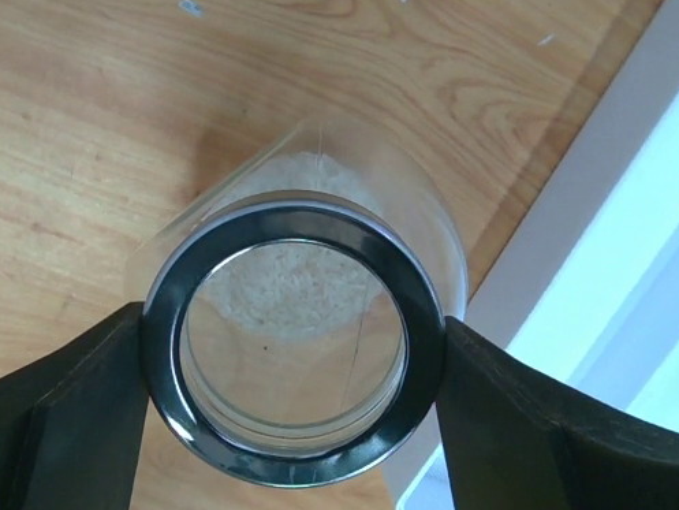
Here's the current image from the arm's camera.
Estimate, in the real 3D scene, the distance from point [273, 445] to point [626, 82]. Use m. No need to be exact. Answer in JSON.
Answer:
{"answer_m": 0.22}
Which is nearer in depth, point [517, 261] or point [122, 450]? Answer in JSON.
Answer:
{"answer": "point [122, 450]"}
Of point [273, 445] and point [528, 4], is the latter farther from the camera? Answer in JSON.
Answer:
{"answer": true}
What's the camera's distance to point [601, 7] in m? No need to be exact. Answer in JSON.
Answer:
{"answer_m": 0.25}
Is point [626, 82] nearer to the camera than point [81, 461], or the other way round? Answer in JSON.
Answer:
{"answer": "point [81, 461]"}
Tell me the distance between point [601, 7] and point [81, 461]. Use m. No need to be exact. Answer in JSON.
Answer:
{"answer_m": 0.26}
How far is point [528, 4] away from point [122, 450] in m? No need to be exact. Answer in JSON.
Answer:
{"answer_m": 0.23}
